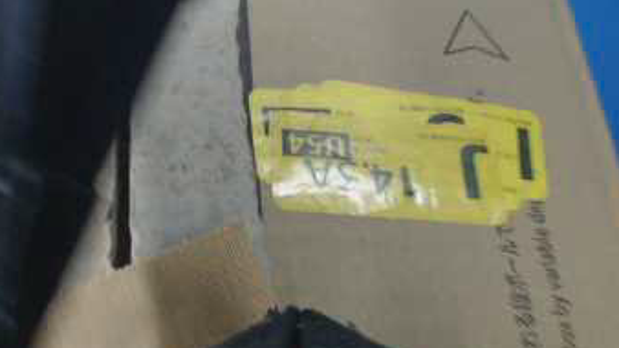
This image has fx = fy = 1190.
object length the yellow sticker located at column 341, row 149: 59 mm.
